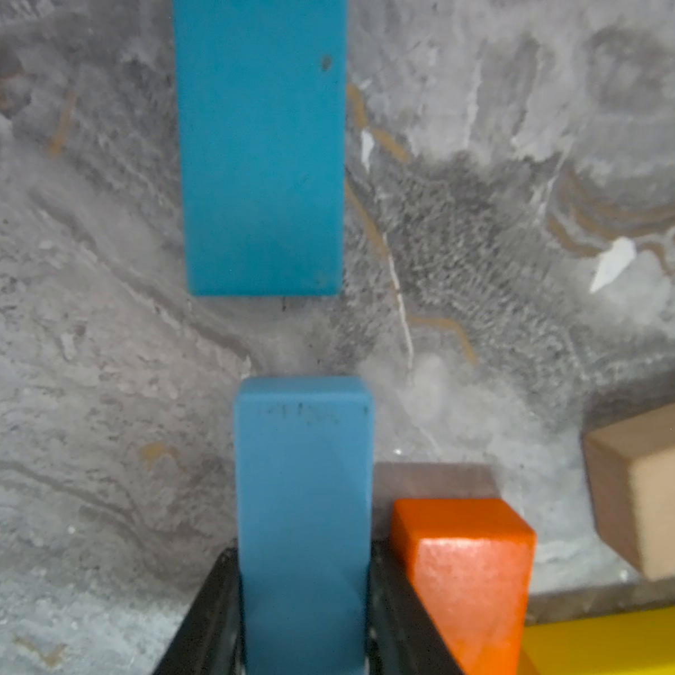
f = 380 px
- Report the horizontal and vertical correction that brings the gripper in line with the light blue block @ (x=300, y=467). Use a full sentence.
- Getting the TCP in line with the light blue block @ (x=300, y=467) takes 1 millimetre left and 33 millimetres up.
